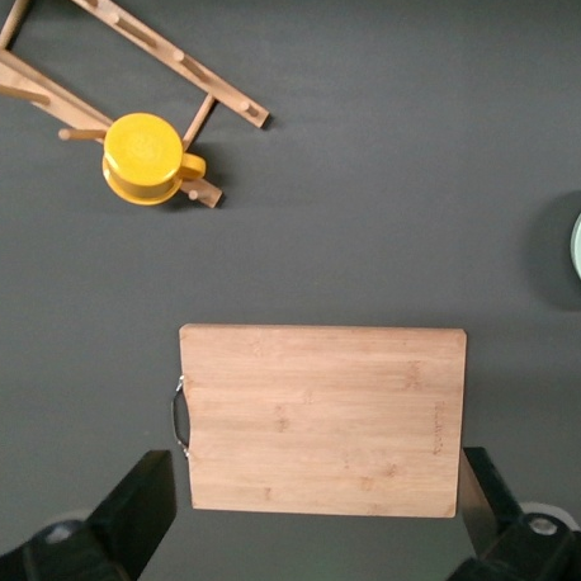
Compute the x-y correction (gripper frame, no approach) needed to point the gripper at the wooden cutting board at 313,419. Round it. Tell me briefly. Move 0.03 m left and 0.12 m down.
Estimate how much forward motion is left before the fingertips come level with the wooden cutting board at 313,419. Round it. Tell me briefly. The wooden cutting board at 313,419 is 0.41 m ahead.
